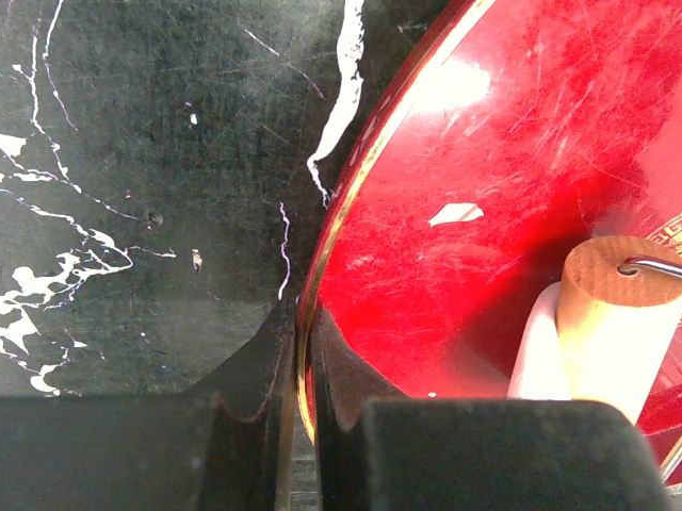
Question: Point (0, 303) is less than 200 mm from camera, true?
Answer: yep

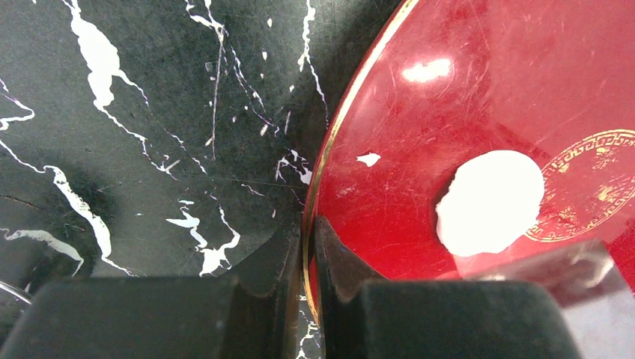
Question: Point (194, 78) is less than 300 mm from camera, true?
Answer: yep

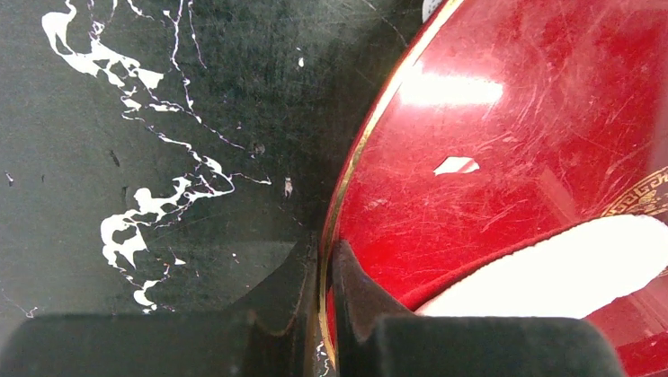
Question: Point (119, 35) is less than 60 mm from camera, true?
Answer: nope

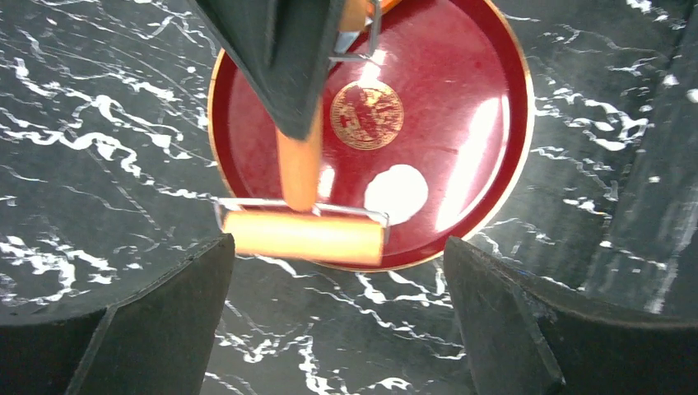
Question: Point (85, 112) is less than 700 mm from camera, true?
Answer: yep

